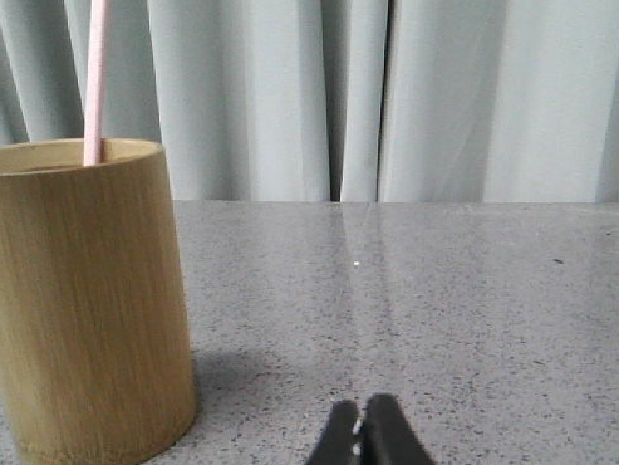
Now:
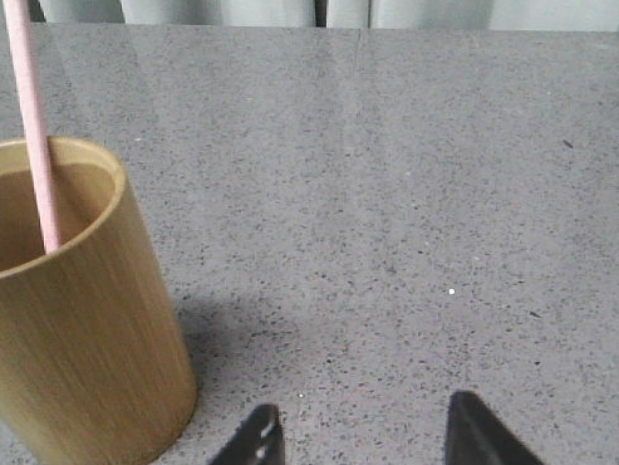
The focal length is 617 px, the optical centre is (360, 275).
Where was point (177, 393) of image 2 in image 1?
[178, 388]
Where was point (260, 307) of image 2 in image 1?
[266, 357]
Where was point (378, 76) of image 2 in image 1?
[384, 225]
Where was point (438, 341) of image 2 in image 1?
[443, 379]
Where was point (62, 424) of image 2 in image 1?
[62, 373]
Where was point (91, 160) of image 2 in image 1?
[134, 153]
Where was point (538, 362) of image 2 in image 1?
[545, 394]
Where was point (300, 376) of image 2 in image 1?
[302, 402]
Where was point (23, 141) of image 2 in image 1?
[80, 141]
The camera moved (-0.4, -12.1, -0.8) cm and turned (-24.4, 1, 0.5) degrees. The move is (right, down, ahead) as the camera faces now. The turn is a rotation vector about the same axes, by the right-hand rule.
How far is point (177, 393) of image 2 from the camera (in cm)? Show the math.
Same point in image 1: (178, 388)
Lens distortion: small
With the camera's turn undone = (178, 388) rotated by (24.4, -1, -0.5) degrees = (163, 123)
Parallax in y = 123 - 393 = -270 px
Pixels from centre = 123 - 275 = -152 px
Depth = (focal length * move down - pixels from centre * move ahead) / parallax = (617 * (-12.1) - (-152) * (-0.8)) / (-270) = (-7465.7 - 121.6) / (-270) = -7587.3 / (-270) = 28.1 cm
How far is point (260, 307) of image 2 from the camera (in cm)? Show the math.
Same point in image 1: (266, 357)
Lens distortion: small
With the camera's turn undone = (266, 357) rotated by (24.4, -1, -0.5) degrees = (251, 89)
Parallax in y = 89 - 307 = -218 px
Pixels from centre = 89 - 275 = -186 px
Depth = (focal length * move down - pixels from centre * move ahead) / parallax = (617 * (-12.1) - (-186) * (-0.8)) / (-218) = (-7465.7 - 148.8) / (-218) = -7614.5 / (-218) = 34.9 cm
